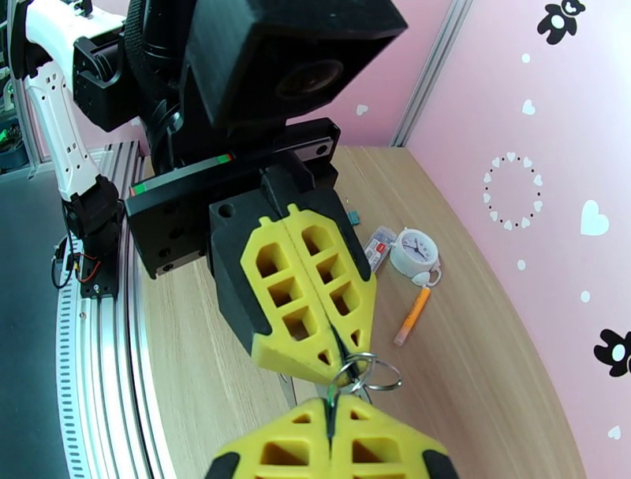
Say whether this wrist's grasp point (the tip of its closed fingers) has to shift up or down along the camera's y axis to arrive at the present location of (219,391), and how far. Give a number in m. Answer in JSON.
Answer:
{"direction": "down", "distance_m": 0.143}

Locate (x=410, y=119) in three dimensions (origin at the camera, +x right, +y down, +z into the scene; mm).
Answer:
(246, -382, 908)

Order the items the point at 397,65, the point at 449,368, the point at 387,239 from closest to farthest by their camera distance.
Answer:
the point at 449,368
the point at 387,239
the point at 397,65

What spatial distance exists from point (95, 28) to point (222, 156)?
189 millimetres

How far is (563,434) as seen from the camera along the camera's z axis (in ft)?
1.492

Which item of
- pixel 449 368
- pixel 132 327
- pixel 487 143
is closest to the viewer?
pixel 132 327

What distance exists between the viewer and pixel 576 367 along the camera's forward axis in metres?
0.484

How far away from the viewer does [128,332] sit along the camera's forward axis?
1.339 feet

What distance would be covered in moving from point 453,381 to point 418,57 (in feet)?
2.615

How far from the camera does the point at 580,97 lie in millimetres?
426

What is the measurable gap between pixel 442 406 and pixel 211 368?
0.354m

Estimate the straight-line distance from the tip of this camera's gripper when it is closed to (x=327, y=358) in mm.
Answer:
24

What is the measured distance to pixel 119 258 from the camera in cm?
47.3

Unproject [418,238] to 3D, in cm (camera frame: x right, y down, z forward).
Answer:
(17.7, -1.9, 63.0)

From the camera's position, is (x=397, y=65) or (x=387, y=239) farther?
(x=397, y=65)

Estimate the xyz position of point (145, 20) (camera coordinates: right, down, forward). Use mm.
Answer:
(-83, -104, 103)

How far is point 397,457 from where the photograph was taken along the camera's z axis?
0.062m

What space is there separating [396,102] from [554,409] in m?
0.886

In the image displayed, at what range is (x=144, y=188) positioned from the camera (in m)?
0.106

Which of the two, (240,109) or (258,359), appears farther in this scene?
(258,359)

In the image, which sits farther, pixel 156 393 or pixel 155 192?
pixel 156 393

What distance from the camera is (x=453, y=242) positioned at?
717 mm

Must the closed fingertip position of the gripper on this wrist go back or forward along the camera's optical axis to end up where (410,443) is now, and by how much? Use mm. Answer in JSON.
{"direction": "back", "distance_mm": 27}

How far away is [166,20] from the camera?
0.342ft

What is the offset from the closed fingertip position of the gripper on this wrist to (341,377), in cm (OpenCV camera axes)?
(0.3, -0.4, 1.9)

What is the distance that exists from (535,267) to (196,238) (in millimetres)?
677

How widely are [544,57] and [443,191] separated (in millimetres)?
463
